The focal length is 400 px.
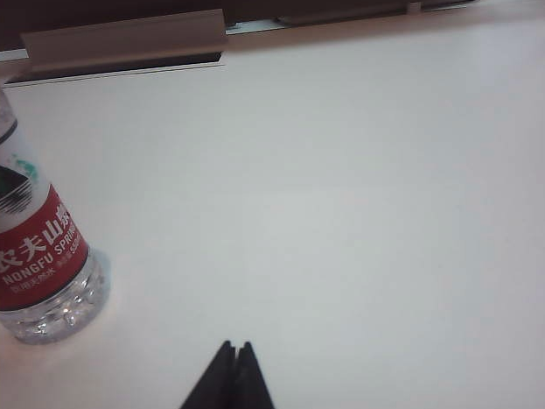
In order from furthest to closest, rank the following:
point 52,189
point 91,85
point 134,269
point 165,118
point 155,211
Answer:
point 91,85 → point 165,118 → point 155,211 → point 134,269 → point 52,189

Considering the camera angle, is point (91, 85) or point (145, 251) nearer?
point (145, 251)

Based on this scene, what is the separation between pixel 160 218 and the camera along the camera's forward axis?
33.2cm

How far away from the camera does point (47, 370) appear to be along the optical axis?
0.773ft

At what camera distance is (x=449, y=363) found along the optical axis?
0.20 meters

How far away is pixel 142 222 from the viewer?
0.33m

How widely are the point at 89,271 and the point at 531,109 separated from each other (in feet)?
1.33

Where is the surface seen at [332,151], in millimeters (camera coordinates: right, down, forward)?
(57, -49, 374)

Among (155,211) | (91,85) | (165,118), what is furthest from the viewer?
(91,85)

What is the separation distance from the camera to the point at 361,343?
0.722 ft

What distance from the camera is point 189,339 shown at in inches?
9.38

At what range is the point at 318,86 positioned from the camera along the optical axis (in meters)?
0.49

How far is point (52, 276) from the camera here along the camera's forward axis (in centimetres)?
20.7

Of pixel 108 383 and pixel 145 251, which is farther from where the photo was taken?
pixel 145 251

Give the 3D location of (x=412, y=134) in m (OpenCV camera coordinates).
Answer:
(0.133, -0.066, 0.377)

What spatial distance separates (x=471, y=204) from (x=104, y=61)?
64.3 centimetres

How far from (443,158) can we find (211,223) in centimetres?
20.4

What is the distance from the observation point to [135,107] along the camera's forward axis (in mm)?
522

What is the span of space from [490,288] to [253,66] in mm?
453

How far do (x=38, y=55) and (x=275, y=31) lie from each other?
1.389 ft

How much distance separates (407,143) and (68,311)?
301 millimetres

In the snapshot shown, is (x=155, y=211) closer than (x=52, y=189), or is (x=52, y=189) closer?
(x=52, y=189)

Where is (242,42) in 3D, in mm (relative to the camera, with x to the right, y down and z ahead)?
(-50, -273, 672)
